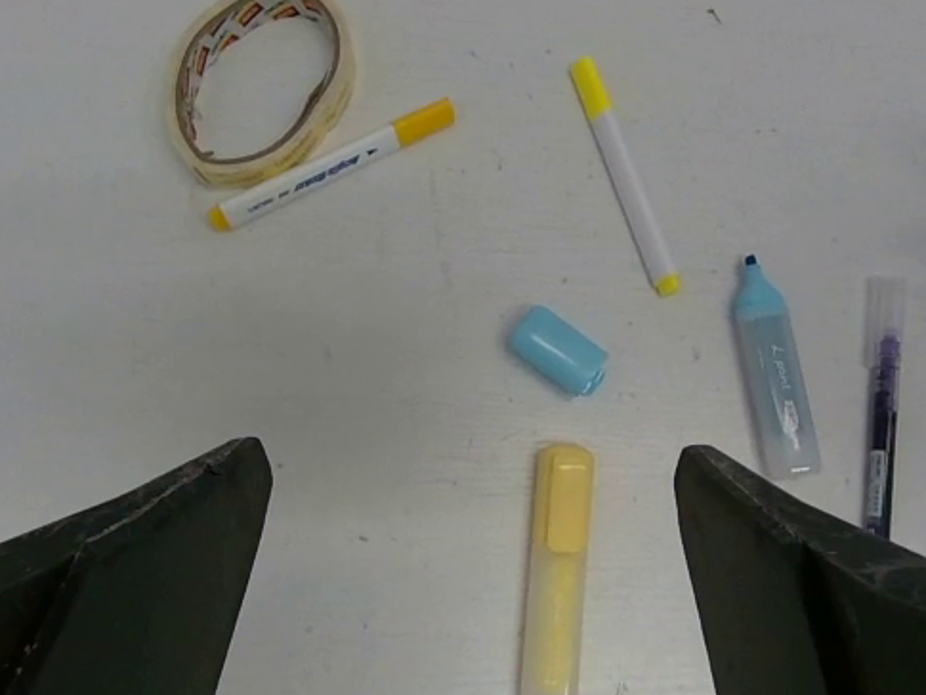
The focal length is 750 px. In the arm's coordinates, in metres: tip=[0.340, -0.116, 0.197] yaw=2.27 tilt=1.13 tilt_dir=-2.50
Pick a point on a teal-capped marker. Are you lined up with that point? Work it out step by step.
Teal-capped marker: pixel (787, 443)
Going straight down, the gripper lands at: (439, 514)
Offset right in the picture ≈ 0.152 m
Offset up in the picture ≈ 0.030 m
Picture right, in the arm's axes = (cos(yaw), sin(yaw)) = (cos(2.27), sin(2.27)) = (-0.644, 0.765)
Picture up, in the arm's axes = (-sin(yaw), cos(yaw)) = (-0.765, -0.644)
Move = offset right × picture right + offset up × picture up = 0.152 × (-0.644, 0.765) + 0.030 × (-0.765, -0.644) = (-0.121, 0.097) m
New position = tip + move = (0.340, -0.116) + (-0.121, 0.097) = (0.219, -0.019) m
Distance to move = √((-0.121)² + 0.097²) = 0.155 m
Lined up (within 0.02 m)? 0.155 ≥ 0.02, so no
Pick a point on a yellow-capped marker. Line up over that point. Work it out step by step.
Yellow-capped marker: pixel (596, 102)
Going straight down, the gripper lands at: (439, 514)
Offset right in the picture ≈ 0.071 m
Offset up in the picture ≈ 0.194 m
Picture right, in the arm's axes = (cos(yaw), sin(yaw)) = (cos(2.27), sin(2.27)) = (-0.644, 0.765)
Picture up, in the arm's axes = (-sin(yaw), cos(yaw)) = (-0.765, -0.644)
Move = offset right × picture right + offset up × picture up = 0.071 × (-0.644, 0.765) + 0.194 × (-0.765, -0.644) = (-0.194, -0.071) m
New position = tip + move = (0.340, -0.116) + (-0.194, -0.071) = (0.146, -0.187) m
Distance to move = √((-0.194)² + (-0.071)²) = 0.207 m
Lined up before moving (within 0.02 m)? 0.207 ≥ 0.02, so no
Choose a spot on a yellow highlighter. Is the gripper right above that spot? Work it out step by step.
Yellow highlighter: pixel (562, 464)
Going straight down, the gripper lands at: (439, 514)
Offset right in the picture ≈ 0.051 m
Offset up in the picture ≈ 0.020 m
Picture right, in the arm's axes = (cos(yaw), sin(yaw)) = (cos(2.27), sin(2.27)) = (-0.644, 0.765)
Picture up, in the arm's axes = (-sin(yaw), cos(yaw)) = (-0.765, -0.644)
Move = offset right × picture right + offset up × picture up = 0.051 × (-0.644, 0.765) + 0.020 × (-0.765, -0.644) = (-0.048, 0.026) m
New position = tip + move = (0.340, -0.116) + (-0.048, 0.026) = (0.292, -0.090) m
Distance to move = √((-0.048)² + 0.026²) = 0.055 m
Lined up (within 0.02 m)? 0.055 ≥ 0.02, so no
